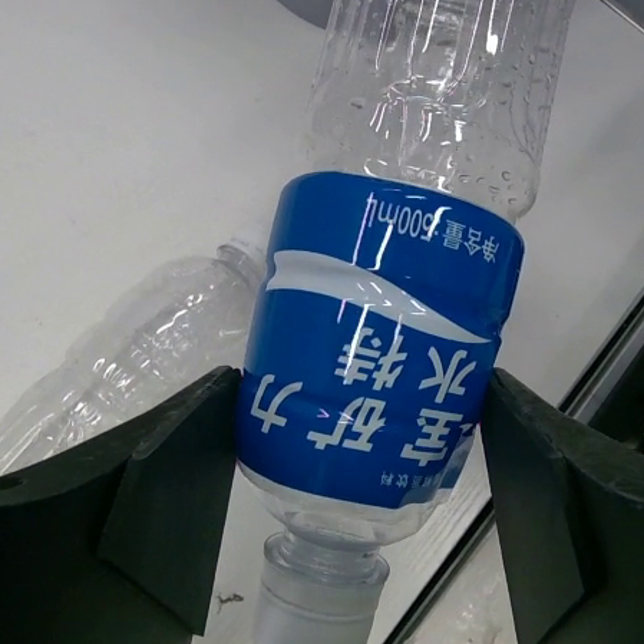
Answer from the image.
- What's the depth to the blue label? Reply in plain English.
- I'd estimate 11.6 centimeters.
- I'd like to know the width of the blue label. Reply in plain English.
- Best guess: 5.6 centimeters.
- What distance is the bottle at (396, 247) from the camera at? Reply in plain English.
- It's roughly 11.7 centimeters from the lens.
